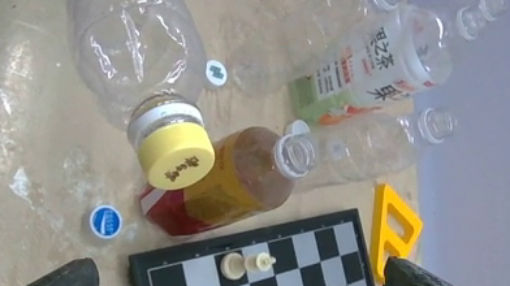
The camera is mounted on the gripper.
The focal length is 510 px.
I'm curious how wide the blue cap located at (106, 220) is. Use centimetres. Around 2.8 centimetres, I'd say.
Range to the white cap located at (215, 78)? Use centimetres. Approximately 54.5 centimetres.
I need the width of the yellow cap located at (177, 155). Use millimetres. 29 millimetres or so.
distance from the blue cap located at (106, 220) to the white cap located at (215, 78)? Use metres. Estimated: 0.204 metres.
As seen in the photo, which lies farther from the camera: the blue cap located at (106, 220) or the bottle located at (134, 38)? I'd go with the blue cap.
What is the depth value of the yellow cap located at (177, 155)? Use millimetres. Somewhere near 201 millimetres.
